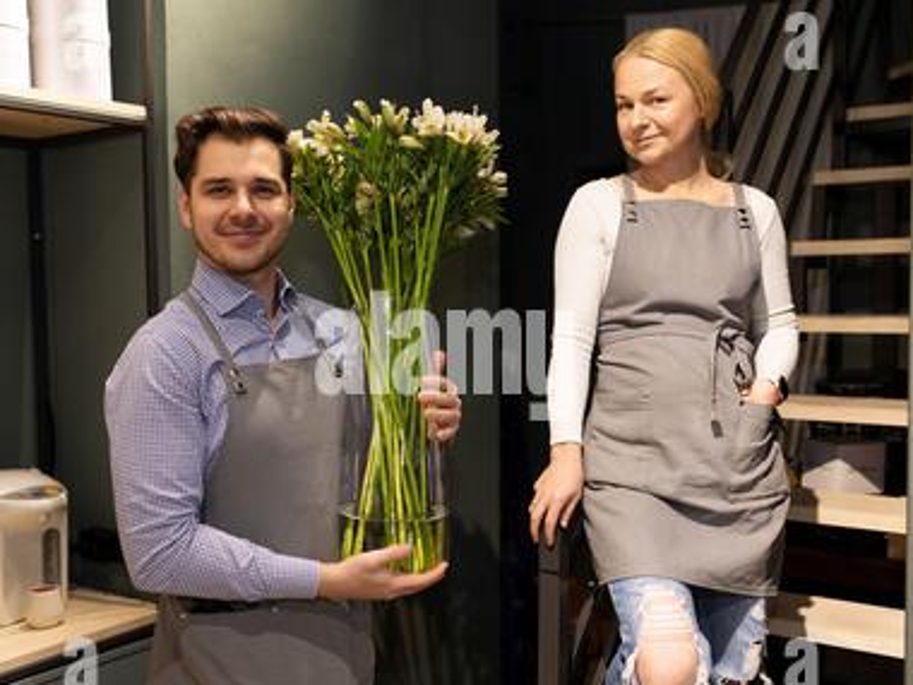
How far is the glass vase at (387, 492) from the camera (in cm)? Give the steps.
Endpoints: (400, 393), (400, 568)
Actual span ≈ 29.3 cm
Span in pixels = 568 - 393 = 175 px
Focal length ≈ 1140 px
Distance = focal length × actual span / span in pixels = 1140 × 29.3 / 175 = 190.9 cm
